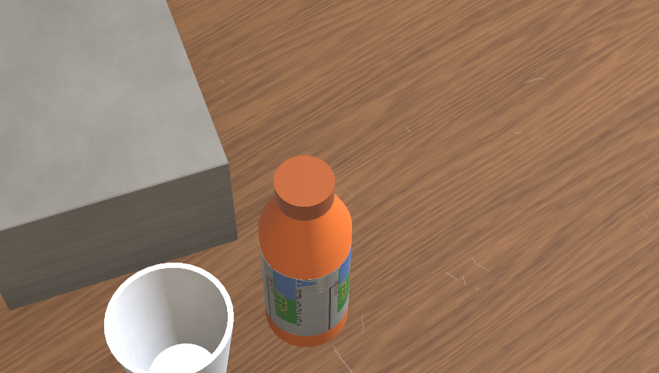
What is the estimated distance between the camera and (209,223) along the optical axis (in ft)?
2.13

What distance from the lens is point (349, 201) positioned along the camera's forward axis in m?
0.69

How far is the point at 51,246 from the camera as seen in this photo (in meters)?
0.61

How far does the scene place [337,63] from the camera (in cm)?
75.5

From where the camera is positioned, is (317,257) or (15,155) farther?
(15,155)

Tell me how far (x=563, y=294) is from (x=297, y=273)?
185 millimetres

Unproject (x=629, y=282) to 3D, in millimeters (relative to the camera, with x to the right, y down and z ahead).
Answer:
(182, 58, 664)

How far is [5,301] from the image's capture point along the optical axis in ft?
2.10

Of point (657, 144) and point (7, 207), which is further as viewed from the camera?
point (657, 144)

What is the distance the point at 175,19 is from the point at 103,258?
211 mm

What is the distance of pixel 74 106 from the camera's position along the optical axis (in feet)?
2.05

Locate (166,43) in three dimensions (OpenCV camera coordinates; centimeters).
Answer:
(-9.7, -8.5, 65.2)

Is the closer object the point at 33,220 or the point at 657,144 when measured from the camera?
the point at 33,220

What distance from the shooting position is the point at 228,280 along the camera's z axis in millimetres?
662

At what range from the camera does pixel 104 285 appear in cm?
66.0

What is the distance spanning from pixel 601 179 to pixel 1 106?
1.222 ft

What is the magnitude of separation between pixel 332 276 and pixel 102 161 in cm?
14.4
